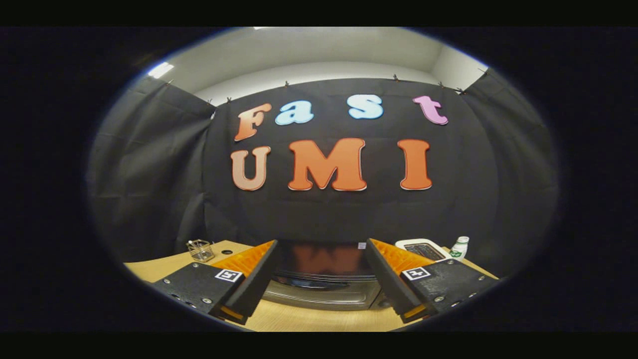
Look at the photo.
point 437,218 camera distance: 51.6 centimeters
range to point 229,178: 80.4 centimeters
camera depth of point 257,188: 75.9 centimeters
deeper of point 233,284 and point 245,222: Point 245,222
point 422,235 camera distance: 55.4 centimeters
